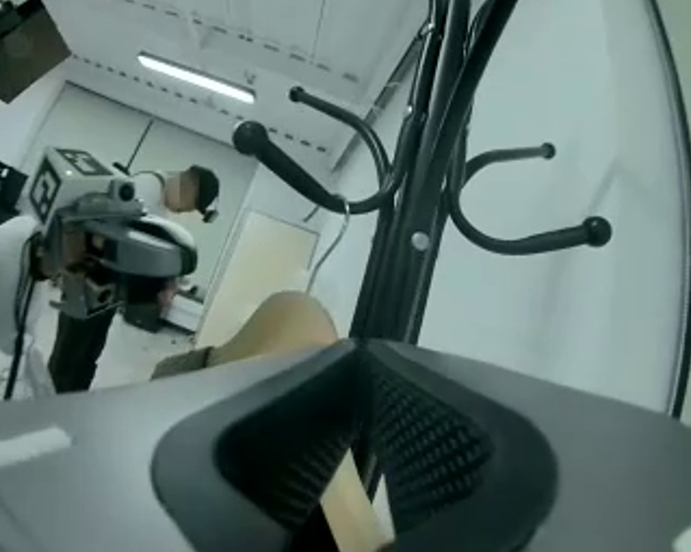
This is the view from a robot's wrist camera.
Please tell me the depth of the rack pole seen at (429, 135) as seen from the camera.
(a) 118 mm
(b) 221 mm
b

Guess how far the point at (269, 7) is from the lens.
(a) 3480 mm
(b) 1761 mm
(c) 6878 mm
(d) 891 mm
b

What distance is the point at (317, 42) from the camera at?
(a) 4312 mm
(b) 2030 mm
b

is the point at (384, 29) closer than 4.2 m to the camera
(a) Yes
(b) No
a

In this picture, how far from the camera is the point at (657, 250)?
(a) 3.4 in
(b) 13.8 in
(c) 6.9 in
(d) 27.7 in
b

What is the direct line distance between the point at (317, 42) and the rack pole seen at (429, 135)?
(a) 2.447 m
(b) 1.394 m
a

